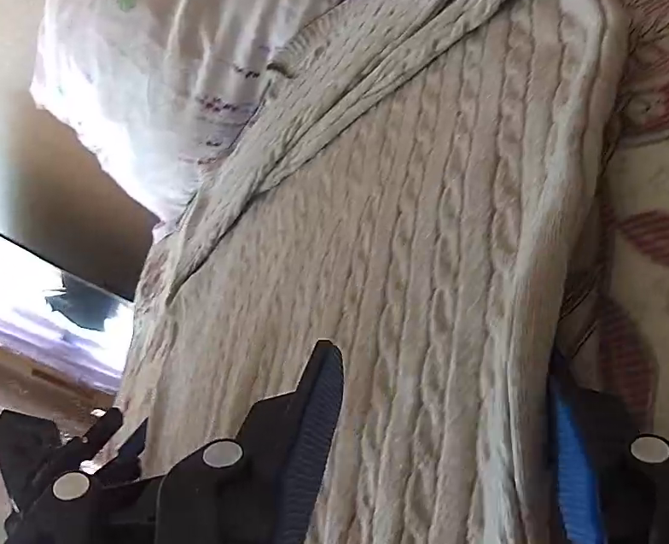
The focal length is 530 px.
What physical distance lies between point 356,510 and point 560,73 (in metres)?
0.155

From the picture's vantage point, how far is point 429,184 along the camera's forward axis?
0.630ft

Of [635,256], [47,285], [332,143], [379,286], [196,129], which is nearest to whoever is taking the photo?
[635,256]

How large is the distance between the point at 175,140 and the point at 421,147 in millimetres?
465

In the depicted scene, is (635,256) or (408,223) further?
(408,223)

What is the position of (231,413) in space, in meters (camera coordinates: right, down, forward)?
(-0.058, 0.077, 0.277)

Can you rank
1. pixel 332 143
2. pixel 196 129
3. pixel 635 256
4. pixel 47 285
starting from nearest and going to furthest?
pixel 635 256
pixel 332 143
pixel 196 129
pixel 47 285

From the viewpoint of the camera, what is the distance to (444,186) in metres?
0.183

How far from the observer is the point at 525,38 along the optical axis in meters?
0.174

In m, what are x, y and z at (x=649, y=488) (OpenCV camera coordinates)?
(0.045, 0.035, 0.064)

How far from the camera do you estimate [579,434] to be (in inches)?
3.15

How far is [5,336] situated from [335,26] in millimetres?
2484

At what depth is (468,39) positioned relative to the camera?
0.217 metres

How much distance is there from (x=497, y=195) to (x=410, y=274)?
0.143ft

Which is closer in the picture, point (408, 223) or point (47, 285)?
point (408, 223)

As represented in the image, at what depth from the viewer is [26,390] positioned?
3.061m

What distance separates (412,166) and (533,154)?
0.236 feet

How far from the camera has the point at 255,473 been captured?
0.082 metres

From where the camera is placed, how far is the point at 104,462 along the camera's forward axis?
46.2cm

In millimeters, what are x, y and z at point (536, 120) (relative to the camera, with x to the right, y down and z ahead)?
(61, -46, 148)

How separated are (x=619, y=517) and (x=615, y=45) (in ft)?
0.407

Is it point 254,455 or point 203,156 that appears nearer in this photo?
point 254,455

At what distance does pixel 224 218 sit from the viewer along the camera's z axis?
0.435m
